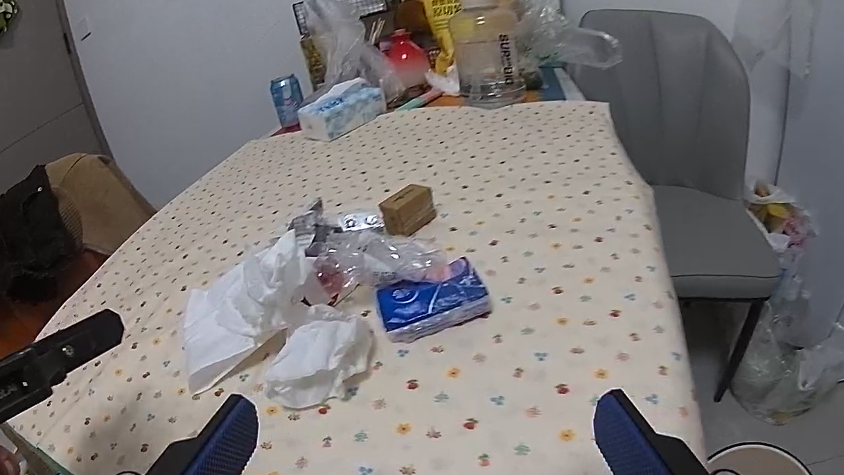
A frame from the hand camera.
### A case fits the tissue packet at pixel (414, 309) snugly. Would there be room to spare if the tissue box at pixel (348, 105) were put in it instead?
no

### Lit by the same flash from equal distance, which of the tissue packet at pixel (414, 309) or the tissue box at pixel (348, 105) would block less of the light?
the tissue packet

